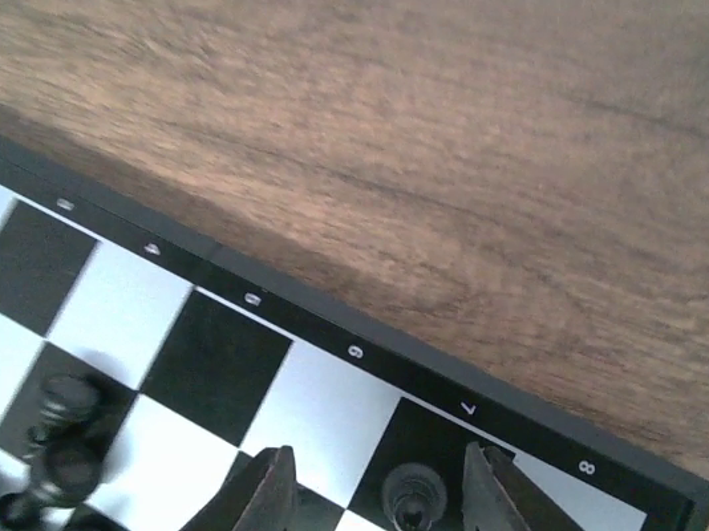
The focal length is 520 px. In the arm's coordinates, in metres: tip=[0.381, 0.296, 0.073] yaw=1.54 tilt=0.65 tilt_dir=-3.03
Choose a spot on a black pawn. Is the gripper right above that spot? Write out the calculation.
Black pawn: at (413, 487)
Where the gripper would land: (394, 457)
Gap right in the picture ≈ 0.005 m
Gap up in the picture ≈ -0.006 m
Picture right, in the arm's axes = (cos(yaw), sin(yaw)) = (cos(1.54), sin(1.54)) = (0.031, 1.000)
Picture up, in the arm's axes = (-sin(yaw), cos(yaw)) = (-1.000, 0.031)
Move = gap right × picture right + gap up × picture up = 0.005 × (0.031, 1.000) + (-0.006) × (-1.000, 0.031) = (0.006, 0.005) m
New position = tip + move = (0.381, 0.296) + (0.006, 0.005) = (0.387, 0.301) m
Length of the move = √(0.006² + 0.005²) = 0.008 m
Lined up (within 0.02 m)? 0.008 < 0.02, so yes
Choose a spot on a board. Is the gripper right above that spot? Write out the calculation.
Board: at (218, 359)
Where the gripper would land: (394, 457)
Gap right in the picture ≈ -0.047 m
Gap up in the picture ≈ 0.025 m
Picture right, in the arm's axes = (cos(yaw), sin(yaw)) = (cos(1.54), sin(1.54)) = (0.031, 1.000)
Picture up, in the arm's axes = (-sin(yaw), cos(yaw)) = (-1.000, 0.031)
Move = gap right × picture right + gap up × picture up = -0.047 × (0.031, 1.000) + 0.025 × (-1.000, 0.031) = (-0.026, -0.046) m
New position = tip + move = (0.381, 0.296) + (-0.026, -0.046) = (0.355, 0.250) m
Length of the move = √((-0.026)² + (-0.046)²) = 0.053 m
Lined up (within 0.02 m)? 0.053 ≥ 0.02, so no
